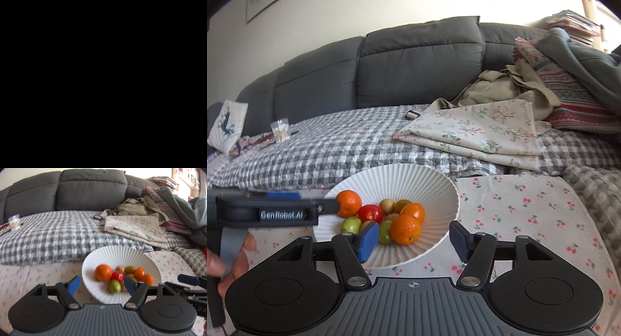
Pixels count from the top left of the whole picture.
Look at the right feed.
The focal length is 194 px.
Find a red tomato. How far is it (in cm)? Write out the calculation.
Pixel: (370, 213)
Opposite edges: (357, 213), (384, 214)
Size in the image = √((384 − 357)² + (214 − 213)²) = 27 px
Actual size ≈ 3.9 cm
Depth = focal length × actual size / size in the image = 194 × 3.9 / 27 = 28.0 cm
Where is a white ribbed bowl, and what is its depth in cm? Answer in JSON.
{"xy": [434, 181], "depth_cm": 31.1}
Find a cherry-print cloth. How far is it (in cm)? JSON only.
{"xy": [530, 207], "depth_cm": 25.9}
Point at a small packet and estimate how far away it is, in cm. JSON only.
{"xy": [281, 130], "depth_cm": 56.8}
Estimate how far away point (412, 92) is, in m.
0.744
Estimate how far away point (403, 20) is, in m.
0.801
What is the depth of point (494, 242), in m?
0.083
